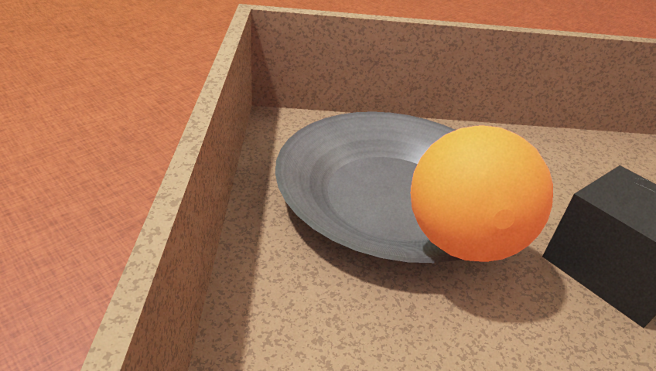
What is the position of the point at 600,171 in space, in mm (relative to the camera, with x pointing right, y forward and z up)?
(188, 336, 10)

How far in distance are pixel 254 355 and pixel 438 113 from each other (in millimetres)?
240

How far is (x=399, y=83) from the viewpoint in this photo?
356 millimetres

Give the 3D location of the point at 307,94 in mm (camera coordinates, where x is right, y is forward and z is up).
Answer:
(-15, 361, 68)

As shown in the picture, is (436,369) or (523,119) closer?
(436,369)

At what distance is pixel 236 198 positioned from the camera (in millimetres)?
280

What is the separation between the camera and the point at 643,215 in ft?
0.747

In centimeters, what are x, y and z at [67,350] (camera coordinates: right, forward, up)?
(-10.7, 20.0, -6.8)

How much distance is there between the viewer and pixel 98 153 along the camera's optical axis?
30.8 cm

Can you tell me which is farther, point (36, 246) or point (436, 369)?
point (36, 246)

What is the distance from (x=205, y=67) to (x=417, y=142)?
0.203 m

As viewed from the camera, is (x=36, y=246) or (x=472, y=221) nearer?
(x=472, y=221)

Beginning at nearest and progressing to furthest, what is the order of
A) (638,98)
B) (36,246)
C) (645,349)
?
(645,349)
(36,246)
(638,98)

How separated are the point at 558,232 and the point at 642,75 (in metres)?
0.183

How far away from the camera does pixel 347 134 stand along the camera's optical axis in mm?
320

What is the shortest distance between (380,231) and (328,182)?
49 mm

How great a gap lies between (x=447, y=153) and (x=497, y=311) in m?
0.084

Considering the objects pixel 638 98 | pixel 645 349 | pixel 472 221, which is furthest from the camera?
pixel 638 98

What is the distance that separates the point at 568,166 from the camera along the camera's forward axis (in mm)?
337

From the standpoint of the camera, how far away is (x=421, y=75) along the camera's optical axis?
1.156ft

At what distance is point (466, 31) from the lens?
33.2cm

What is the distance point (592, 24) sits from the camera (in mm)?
606

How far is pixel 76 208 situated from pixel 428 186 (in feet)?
0.626
